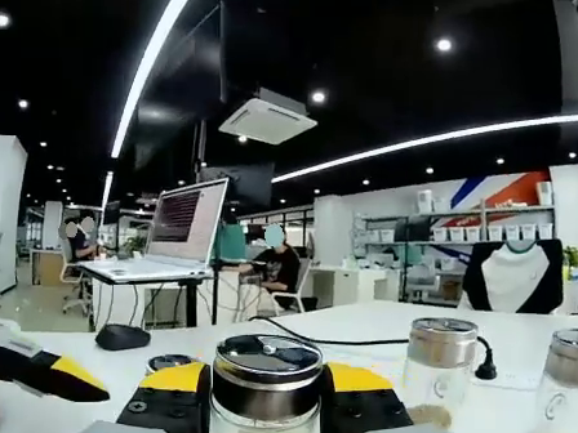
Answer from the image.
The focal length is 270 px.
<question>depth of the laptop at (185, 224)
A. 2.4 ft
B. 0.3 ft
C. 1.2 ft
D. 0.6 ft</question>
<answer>A. 2.4 ft</answer>
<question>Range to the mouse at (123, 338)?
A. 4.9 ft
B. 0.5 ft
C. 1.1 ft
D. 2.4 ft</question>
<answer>C. 1.1 ft</answer>
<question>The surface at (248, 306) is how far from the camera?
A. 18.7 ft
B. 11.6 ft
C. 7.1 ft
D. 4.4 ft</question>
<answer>C. 7.1 ft</answer>
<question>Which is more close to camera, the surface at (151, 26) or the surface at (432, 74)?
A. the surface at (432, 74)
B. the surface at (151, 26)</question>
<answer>B. the surface at (151, 26)</answer>
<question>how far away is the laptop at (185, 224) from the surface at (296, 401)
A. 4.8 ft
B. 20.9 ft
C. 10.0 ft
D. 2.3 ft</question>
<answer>D. 2.3 ft</answer>
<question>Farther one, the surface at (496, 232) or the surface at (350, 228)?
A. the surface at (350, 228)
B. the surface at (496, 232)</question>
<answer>A. the surface at (350, 228)</answer>
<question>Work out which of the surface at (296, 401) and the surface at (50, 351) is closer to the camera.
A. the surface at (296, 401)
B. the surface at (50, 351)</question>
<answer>A. the surface at (296, 401)</answer>
